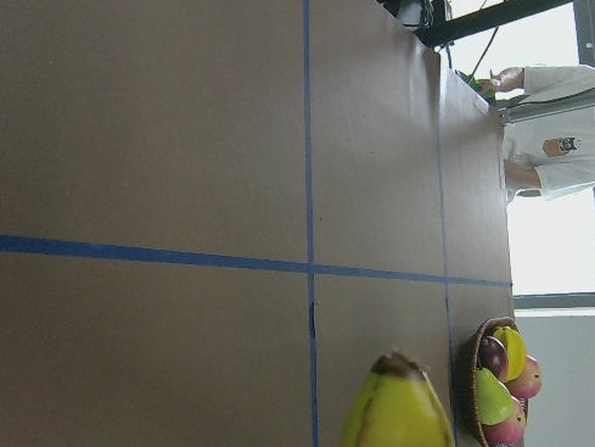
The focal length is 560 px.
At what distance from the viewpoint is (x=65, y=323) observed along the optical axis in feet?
1.234

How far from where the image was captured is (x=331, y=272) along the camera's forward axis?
64.9cm

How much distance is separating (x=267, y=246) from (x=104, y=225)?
18.5cm

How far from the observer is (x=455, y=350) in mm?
938

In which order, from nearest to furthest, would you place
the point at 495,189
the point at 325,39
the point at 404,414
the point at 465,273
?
the point at 404,414 → the point at 325,39 → the point at 465,273 → the point at 495,189

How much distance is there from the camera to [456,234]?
99.9 centimetres

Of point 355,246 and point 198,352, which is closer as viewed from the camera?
point 198,352

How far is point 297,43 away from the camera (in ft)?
2.101

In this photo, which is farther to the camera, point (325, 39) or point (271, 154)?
point (325, 39)

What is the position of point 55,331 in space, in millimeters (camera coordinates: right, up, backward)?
(-157, -71, -370)

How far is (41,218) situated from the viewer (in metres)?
0.371

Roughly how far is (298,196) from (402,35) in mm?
416

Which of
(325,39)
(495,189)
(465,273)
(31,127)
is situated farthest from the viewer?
(495,189)

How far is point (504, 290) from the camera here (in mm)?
1199

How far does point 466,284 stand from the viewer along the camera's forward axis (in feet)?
3.325

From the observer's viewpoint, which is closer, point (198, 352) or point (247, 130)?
point (198, 352)

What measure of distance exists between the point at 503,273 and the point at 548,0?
0.543m

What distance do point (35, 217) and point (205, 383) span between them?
194 millimetres

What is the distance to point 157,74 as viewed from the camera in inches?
18.35

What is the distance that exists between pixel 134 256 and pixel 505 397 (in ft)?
2.259

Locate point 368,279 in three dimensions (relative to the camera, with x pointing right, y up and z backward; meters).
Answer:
(0.090, -0.072, -0.718)

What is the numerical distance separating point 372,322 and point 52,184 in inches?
17.68

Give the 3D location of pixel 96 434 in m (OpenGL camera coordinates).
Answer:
(-0.136, -0.143, -0.385)
